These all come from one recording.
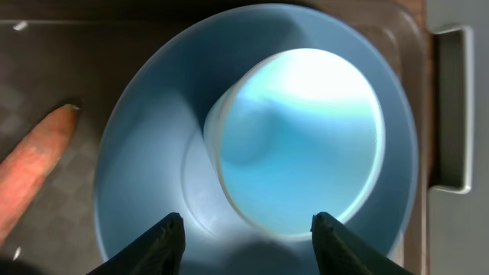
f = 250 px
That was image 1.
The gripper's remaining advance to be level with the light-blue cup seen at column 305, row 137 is 6.3 centimeters.
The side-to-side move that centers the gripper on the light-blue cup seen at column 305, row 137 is 3.6 centimeters to the right.
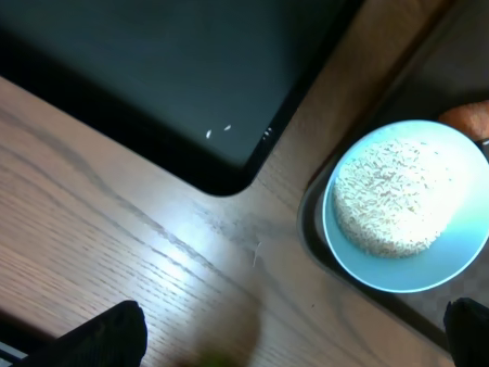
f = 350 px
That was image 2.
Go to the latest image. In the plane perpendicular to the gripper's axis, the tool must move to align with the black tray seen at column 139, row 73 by 11.1 centimeters to the left and 3.9 centimeters up.
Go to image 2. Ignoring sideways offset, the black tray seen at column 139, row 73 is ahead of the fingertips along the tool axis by 19.6 centimeters.
